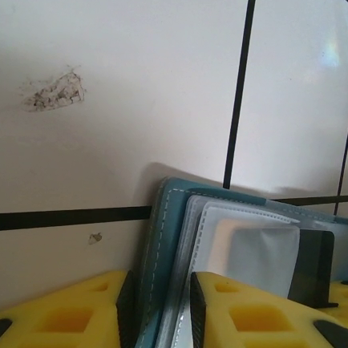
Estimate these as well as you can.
Along the viewing direction, how far away is the inner leaf at [256, 240]? Answer in millimetres. Tell me briefly.
Seen from the camera, the inner leaf at [256, 240] lies at a depth of 120 millimetres.

How far is the dark strip at [316, 264] from where the picture was taken? Answer in millimetres. Tell me briefly.
The range from the camera to the dark strip at [316, 264] is 146 millimetres.

does the camera sit more than 120 millimetres from the spot at [318, 183]
Write 1 for yes and 0 for no.
1

From the camera's viewpoint, is the spot at [266, 182] closer in than the spot at [101, 164]? Write 1 for yes and 0 for no.
0

Looking at this photo, what's the depth of the spot at [92, 186]? Answer in millimetres. Tell me briefly.
The spot at [92, 186] is at a depth of 81 millimetres.

Estimate how far from the lens the spot at [162, 187] is. Answer in millimetres. Tell me briefly.
The z-distance from the camera to the spot at [162, 187] is 92 millimetres.

For this image, determine the depth of the spot at [238, 297]. Answer in millimetres. Tell me briefly.
The spot at [238, 297] sits 74 millimetres from the camera.

